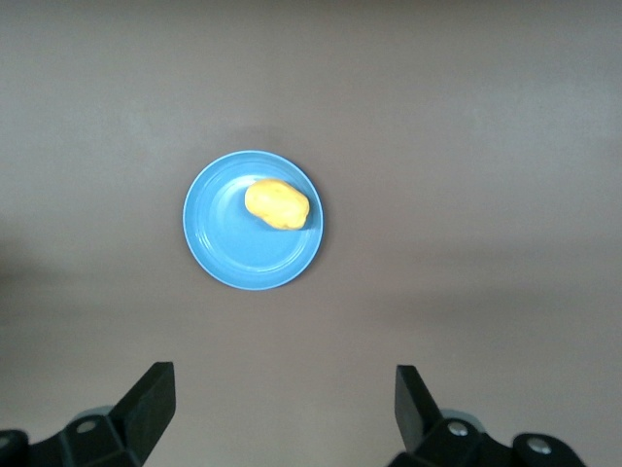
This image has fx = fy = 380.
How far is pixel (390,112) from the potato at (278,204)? 20.9 cm
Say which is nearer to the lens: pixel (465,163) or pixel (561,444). pixel (561,444)
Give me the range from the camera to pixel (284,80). 53.3 cm
